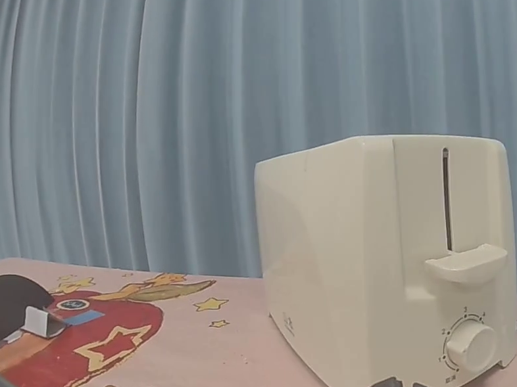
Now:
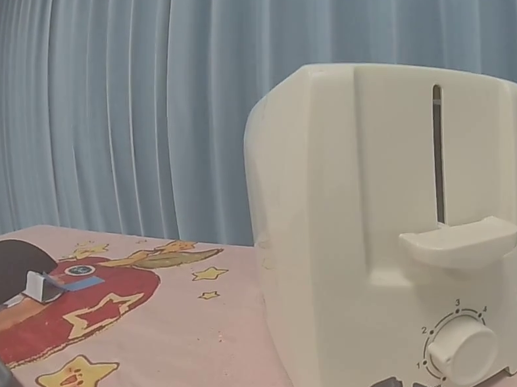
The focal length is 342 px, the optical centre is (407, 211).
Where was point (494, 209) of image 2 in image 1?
[486, 238]
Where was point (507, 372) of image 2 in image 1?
[500, 365]
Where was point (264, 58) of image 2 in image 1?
[235, 89]
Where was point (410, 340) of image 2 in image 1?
[434, 339]
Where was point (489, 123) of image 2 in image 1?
[481, 174]
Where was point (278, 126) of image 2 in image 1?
[325, 180]
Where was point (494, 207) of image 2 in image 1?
[486, 236]
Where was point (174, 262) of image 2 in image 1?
[170, 294]
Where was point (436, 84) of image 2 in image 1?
[445, 147]
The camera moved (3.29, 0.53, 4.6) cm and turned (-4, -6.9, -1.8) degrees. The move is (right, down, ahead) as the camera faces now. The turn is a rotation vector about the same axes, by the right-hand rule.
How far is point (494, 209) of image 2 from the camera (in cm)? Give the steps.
Same point in image 1: (486, 238)
Lens distortion: small
With the camera's turn undone = (486, 238) rotated by (4, 6.9, 1.8) degrees = (530, 218)
Parallax in x = 530 - 494 = 36 px
Pixels from centre = 530 - 407 = 123 px
Depth = (focal length * move right - pixels from centre * move ahead) / parallax = (342 * 3.29 - 123 * 4.6) / 36 = (1125.18 - 565.8) / 36 = 559.38 / 36 = 15.5 cm
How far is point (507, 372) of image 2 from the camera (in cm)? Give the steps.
Same point in image 1: (500, 365)
Lens distortion: too large to triangulate
Estimated depth ~ 18.1 cm
